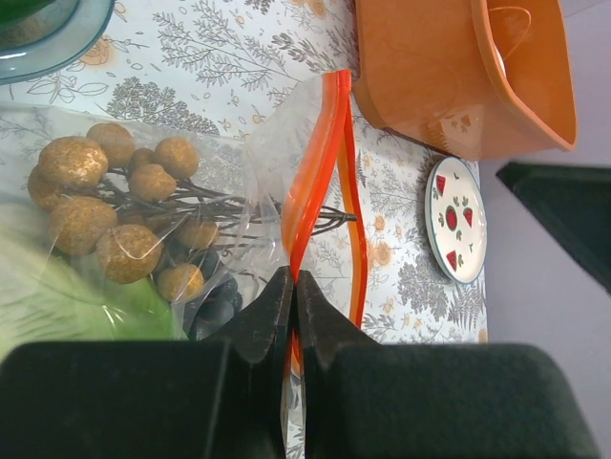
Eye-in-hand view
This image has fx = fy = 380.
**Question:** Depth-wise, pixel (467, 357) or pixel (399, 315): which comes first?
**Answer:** Pixel (467, 357).

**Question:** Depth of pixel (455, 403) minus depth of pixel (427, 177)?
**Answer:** -55.1 centimeters.

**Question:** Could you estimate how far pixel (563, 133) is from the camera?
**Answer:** 58.6 centimeters.

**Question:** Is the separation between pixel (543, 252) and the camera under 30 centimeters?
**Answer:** No.

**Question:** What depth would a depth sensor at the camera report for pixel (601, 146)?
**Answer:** 63.5 centimeters.

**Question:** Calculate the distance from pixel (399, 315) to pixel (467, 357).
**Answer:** 47.7 centimeters.

